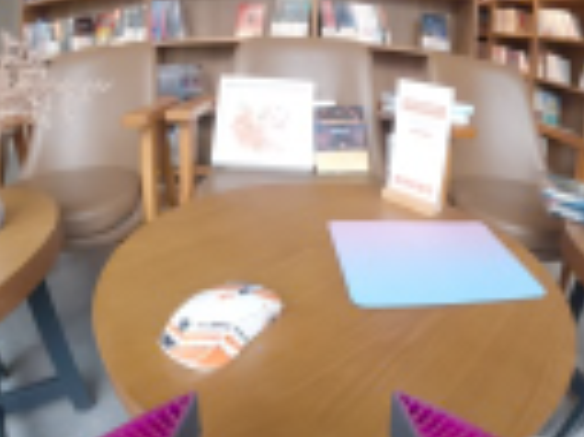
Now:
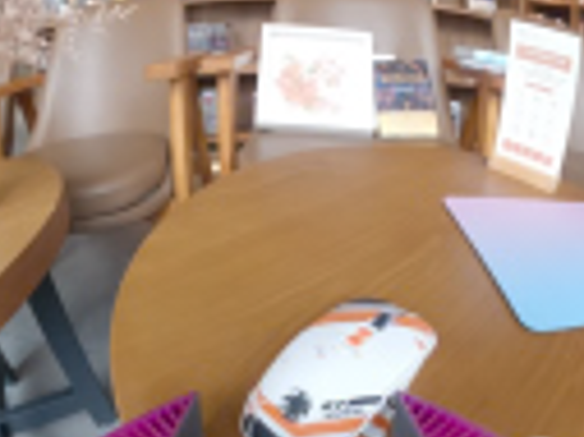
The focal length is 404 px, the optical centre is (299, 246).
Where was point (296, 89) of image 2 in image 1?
[247, 133]
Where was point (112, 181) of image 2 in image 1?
[94, 209]
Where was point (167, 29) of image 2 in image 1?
[141, 80]
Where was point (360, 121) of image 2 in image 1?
[301, 160]
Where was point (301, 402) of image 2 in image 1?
[189, 325]
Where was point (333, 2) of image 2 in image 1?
[284, 54]
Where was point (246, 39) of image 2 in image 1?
[213, 80]
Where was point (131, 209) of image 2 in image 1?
[108, 232]
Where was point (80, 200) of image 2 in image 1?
[69, 223]
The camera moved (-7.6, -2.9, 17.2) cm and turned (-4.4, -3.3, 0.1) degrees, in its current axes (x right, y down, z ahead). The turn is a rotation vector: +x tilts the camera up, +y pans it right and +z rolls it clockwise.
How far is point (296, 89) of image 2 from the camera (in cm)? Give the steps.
Same point in image 1: (247, 133)
Lens distortion: too large to triangulate
Depth ≈ 92.9 cm
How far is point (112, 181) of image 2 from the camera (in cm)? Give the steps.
Same point in image 1: (94, 209)
Lens distortion: too large to triangulate
Depth ≈ 69.8 cm
